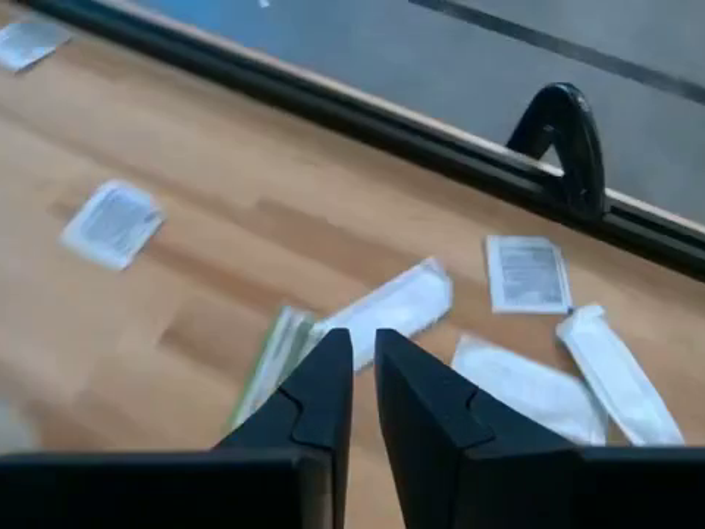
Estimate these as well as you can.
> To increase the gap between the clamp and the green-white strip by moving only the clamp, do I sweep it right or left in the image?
right
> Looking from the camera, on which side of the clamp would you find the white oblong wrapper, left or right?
left
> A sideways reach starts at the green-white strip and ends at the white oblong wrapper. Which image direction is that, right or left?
right
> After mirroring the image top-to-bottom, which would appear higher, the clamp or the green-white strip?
the green-white strip
